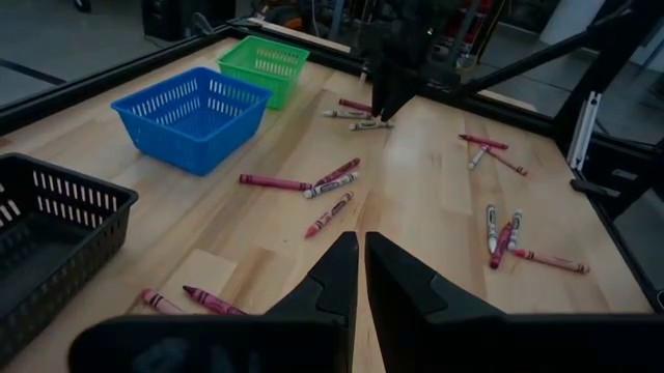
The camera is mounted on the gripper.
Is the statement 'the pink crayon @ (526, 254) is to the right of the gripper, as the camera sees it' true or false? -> True.
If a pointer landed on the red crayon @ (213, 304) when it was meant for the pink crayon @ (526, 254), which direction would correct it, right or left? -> Right.
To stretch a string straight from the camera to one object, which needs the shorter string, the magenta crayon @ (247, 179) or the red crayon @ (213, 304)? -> The red crayon.
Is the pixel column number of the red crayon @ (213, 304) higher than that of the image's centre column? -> No.
